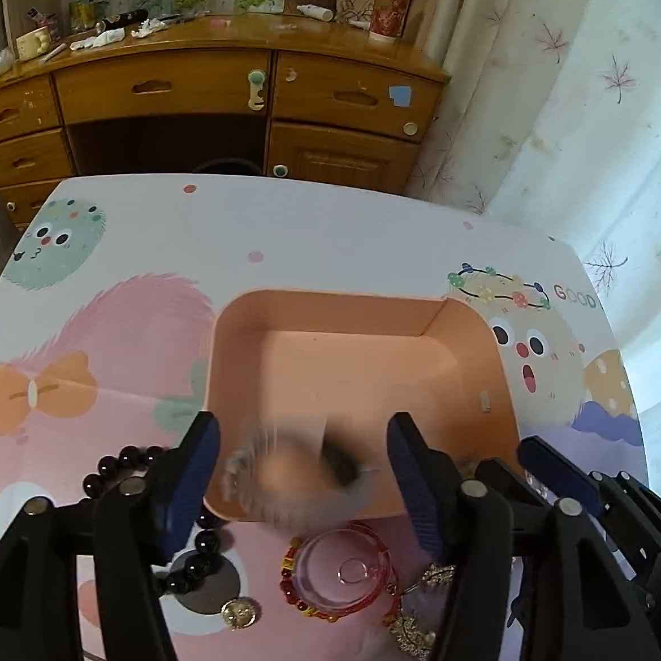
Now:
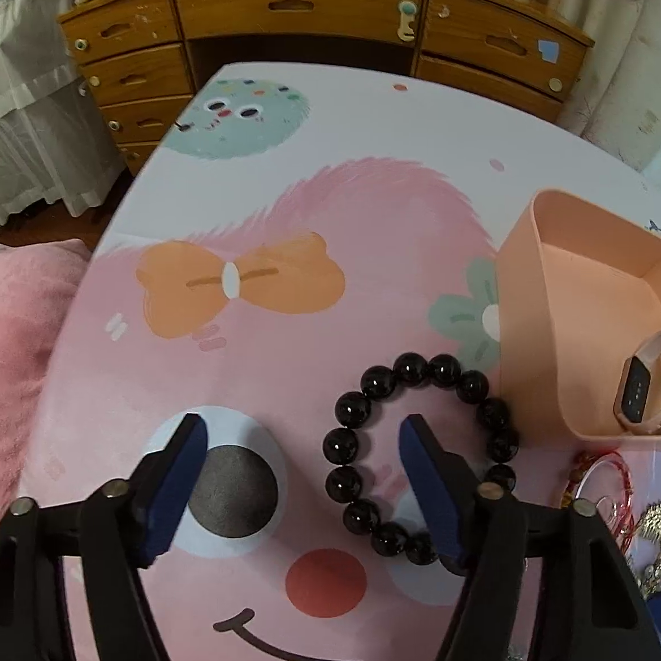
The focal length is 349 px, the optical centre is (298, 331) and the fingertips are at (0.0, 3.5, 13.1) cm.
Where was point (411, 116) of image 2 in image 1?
[191, 220]
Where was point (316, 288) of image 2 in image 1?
[79, 398]
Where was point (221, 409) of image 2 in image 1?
[27, 484]
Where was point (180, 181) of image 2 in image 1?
[10, 310]
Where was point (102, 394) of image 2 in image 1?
out of view
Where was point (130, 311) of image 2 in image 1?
out of view
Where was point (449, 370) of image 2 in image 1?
[153, 458]
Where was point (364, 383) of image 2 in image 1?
[100, 468]
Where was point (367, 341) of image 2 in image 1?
[108, 436]
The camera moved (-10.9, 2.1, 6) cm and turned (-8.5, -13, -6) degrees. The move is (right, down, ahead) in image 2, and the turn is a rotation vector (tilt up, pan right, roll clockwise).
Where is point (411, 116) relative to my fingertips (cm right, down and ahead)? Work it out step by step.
In image 1: (191, 220)
Lens distortion: too large to triangulate
Depth by eye ≈ 22.3 cm
Right of the camera ≈ 8.7 cm
Down from the camera ≈ -16.7 cm
From the fingertips = (right, down, depth) − fingertips = (8.7, -16.7, 22.3) − (0.0, 3.5, 13.1) = (8.7, -20.2, 9.2) cm
Would closing now pinch that exact spot? no
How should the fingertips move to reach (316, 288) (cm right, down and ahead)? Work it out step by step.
In image 1: (79, 398)
Lens distortion: too large to triangulate
Depth by eye ≈ 16.9 cm
Right of the camera = (x − centre x) × depth ÷ focal length = (316 − 298) × 16.9 ÷ 349 = 0.9 cm
Down from the camera = (y − centre y) × depth ÷ focal length = (288 − 331) × 16.9 ÷ 349 = -2.1 cm
From the fingertips = (right, down, depth) − fingertips = (0.9, -2.1, 16.9) − (0.0, 3.5, 13.1) = (0.9, -5.6, 3.8) cm
Would closing now pinch that exact spot? no
